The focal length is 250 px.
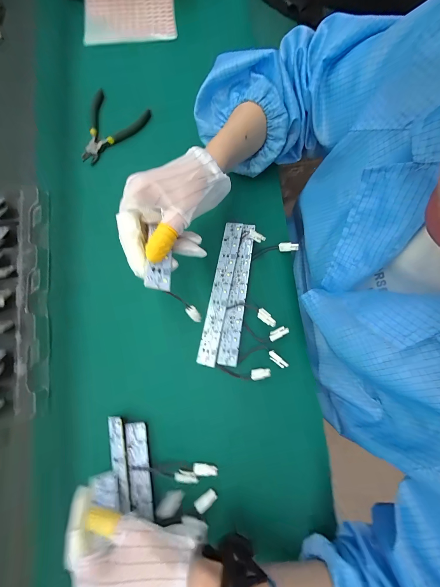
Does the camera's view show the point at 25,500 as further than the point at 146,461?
Yes

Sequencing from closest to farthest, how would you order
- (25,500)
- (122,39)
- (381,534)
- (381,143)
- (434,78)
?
(434,78), (381,143), (381,534), (25,500), (122,39)

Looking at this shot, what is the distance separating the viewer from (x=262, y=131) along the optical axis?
1.055 ft

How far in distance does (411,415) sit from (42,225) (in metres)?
0.495

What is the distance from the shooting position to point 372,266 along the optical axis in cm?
23.2

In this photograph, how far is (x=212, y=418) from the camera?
44.7cm

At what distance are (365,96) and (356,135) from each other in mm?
33

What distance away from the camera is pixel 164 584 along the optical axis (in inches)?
8.54

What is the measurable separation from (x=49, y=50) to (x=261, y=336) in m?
0.570

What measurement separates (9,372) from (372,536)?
47.1cm

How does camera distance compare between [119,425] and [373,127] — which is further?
[119,425]

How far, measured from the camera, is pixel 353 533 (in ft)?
0.949

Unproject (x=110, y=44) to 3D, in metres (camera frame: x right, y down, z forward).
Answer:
(-0.182, -0.417, 0.423)

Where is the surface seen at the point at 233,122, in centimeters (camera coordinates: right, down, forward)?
(1.6, -19.9, 29.4)

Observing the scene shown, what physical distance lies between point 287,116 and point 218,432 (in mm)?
472

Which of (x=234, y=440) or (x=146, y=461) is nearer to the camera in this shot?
(x=146, y=461)

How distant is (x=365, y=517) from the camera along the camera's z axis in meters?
0.815

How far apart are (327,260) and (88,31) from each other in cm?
54.0

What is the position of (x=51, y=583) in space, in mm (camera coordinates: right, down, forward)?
(-188, 323, 282)

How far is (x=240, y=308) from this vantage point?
334 mm

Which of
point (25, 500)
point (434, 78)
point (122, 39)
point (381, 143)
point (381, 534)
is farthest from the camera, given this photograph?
point (122, 39)

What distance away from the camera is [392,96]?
0.721 feet

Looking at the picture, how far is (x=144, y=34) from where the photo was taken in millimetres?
430
